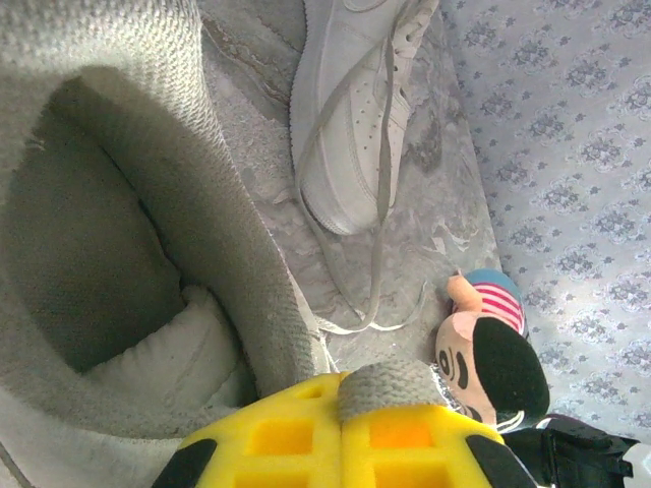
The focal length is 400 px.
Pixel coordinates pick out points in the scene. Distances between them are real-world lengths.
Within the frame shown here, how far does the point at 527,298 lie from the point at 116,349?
0.731 metres

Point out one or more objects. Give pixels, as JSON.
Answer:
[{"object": "lace", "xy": [392, 388]}]

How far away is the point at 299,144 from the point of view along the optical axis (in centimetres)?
26.5

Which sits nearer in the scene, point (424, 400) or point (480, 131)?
point (424, 400)

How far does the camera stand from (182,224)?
0.381 ft

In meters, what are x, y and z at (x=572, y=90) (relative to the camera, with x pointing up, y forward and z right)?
(0.235, 0.602, 0.369)

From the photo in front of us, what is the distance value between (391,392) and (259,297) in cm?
5.2

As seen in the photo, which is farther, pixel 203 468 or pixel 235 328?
pixel 235 328

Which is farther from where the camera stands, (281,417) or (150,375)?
(150,375)

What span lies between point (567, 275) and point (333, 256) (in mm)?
557

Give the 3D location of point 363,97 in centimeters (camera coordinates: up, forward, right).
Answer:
(9.3, 25.0, 2.1)

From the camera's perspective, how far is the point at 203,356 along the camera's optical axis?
11.2cm

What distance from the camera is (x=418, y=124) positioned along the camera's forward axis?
18.11 inches

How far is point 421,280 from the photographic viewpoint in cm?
40.8

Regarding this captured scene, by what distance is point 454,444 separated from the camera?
0.198 feet

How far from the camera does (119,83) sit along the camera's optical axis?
8.0 centimetres

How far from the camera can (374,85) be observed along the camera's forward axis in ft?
0.821
